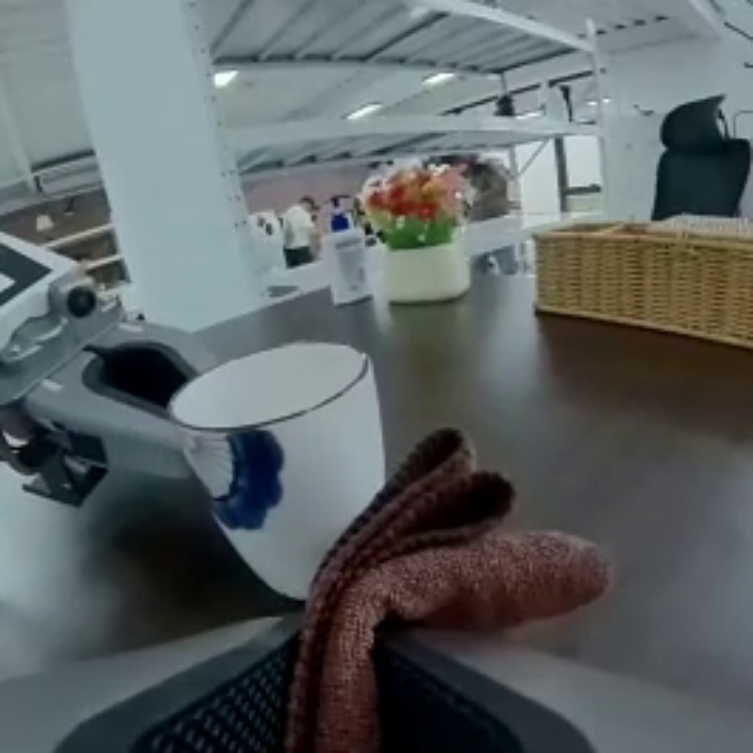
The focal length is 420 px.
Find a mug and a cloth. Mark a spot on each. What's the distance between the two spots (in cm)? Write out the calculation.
Mug: pixel (287, 454), depth ≈ 13.8 cm
Cloth: pixel (341, 692), depth ≈ 8.8 cm
Difference in the image plane ≈ 5.4 cm
Depth difference = 13.8 − 8.8 = 5.0 cm
Total distance = √(difference in the image plane² + depth difference²) = √(5.4² + 5.0²) = 7.4 cm
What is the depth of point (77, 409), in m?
0.179
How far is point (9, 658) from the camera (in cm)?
16.0
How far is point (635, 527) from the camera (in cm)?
17.4
